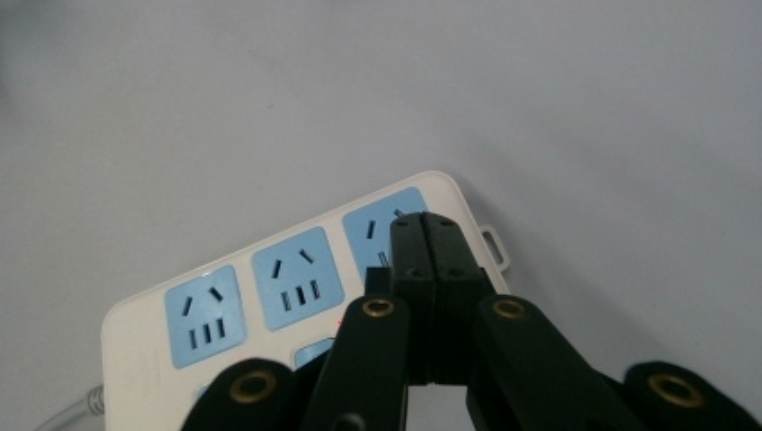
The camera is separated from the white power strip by 15.4cm.
